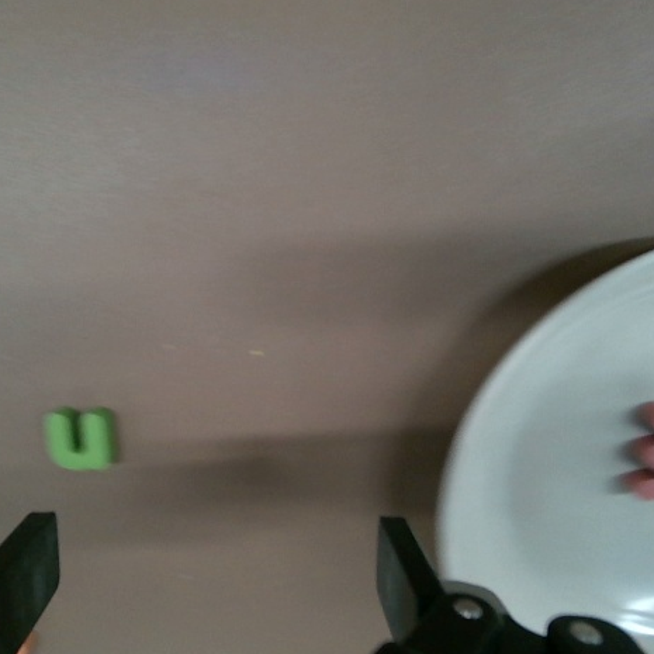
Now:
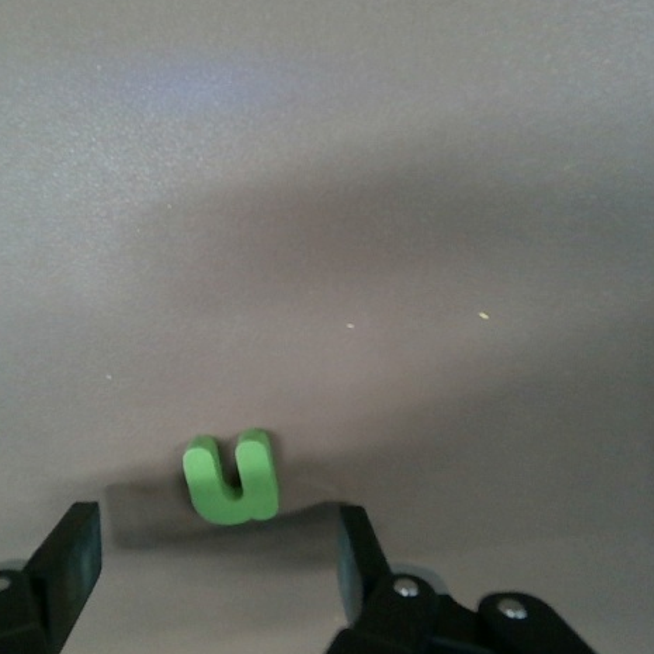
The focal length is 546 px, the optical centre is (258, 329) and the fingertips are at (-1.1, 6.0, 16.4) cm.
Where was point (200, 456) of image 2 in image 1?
[57, 420]
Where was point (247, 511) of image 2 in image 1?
[88, 462]
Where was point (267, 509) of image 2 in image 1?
[99, 462]
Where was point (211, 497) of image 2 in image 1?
[62, 449]
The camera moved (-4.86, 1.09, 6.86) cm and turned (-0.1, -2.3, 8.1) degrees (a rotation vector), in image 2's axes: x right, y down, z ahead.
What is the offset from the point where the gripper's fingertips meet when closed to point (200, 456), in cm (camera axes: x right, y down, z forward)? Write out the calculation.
In image 1: (57, 420)
Lens distortion: small
Corrected for the turn = (57, 420) rotated by (0.1, 2.3, -8.1) degrees = (96, 443)
Disparity in x = 96 − 200 = -104 px
Pixels from centre = 96 − 258 = -162 px
Depth = (focal length × move right − pixels from centre × move ahead) ÷ disparity = (546 × (-4.86) − (-162) × 6.86) ÷ (-104) = (-2653.56 − (-1111.32)) ÷ (-104) = -1542.24 ÷ (-104) = 14.8 cm
Right of the camera = (x − centre x) × depth ÷ focal length = (200 − 258) × 14.8 ÷ 546 = -1.6 cm
Down from the camera = (y − centre y) × depth ÷ focal length = (456 − 329) × 14.8 ÷ 546 = 3.4 cm
From the fingertips = (right, down, depth) − fingertips = (-1.6, 3.4, 14.8) − (-1.1, 6.0, 16.4) = (-0.5, -2.6, -1.6) cm
Would the fingertips close on that exact spot? no
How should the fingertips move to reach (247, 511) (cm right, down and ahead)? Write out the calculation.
In image 1: (88, 462)
Lens distortion: small
Corrected for the turn = (88, 462) rotated by (0.1, 2.3, -8.1) degrees = (132, 480)
Disparity in x = 132 − 247 = -115 px
Pixels from centre = 132 − 258 = -126 px
Depth = (focal length × move right − pixels from centre × move ahead) ÷ disparity = (546 × (-4.86) − (-126) × 6.86) ÷ (-115) = (-2653.56 − (-864.36)) ÷ (-115) = -1789.2 ÷ (-115) = 15.6 cm
Right of the camera = (x − centre x) × depth ÷ focal length = (247 − 258) × 15.6 ÷ 546 = -0.3 cm
Down from the camera = (y − centre y) × depth ÷ focal length = (511 − 329) × 15.6 ÷ 546 = 5.2 cm
From the fingertips = (right, down, depth) − fingertips = (-0.3, 5.2, 15.6) − (-1.1, 6.0, 16.4) = (0.8, -0.8, -0.8) cm
Would the fingertips close on that exact spot? yes
